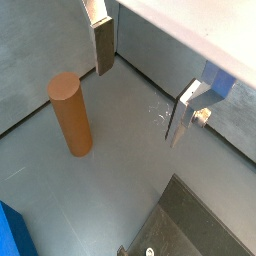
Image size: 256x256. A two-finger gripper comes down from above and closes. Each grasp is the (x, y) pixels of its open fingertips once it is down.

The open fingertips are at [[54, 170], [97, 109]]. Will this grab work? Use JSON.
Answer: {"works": false, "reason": "slips"}

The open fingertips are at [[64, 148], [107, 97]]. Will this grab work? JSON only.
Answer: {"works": false, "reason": "slips"}

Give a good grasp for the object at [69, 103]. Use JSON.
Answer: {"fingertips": [[47, 117], [91, 98]]}

